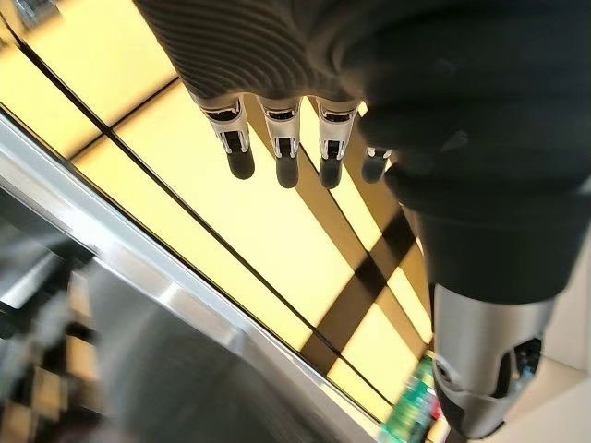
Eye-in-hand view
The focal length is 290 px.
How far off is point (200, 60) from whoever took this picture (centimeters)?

about 7.7 centimeters

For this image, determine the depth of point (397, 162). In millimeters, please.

about 68 millimeters

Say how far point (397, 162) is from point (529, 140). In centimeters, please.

about 2.5 centimeters

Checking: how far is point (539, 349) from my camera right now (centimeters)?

about 7.8 centimeters

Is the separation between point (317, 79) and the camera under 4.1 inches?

yes

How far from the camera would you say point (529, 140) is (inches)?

about 2.0 inches

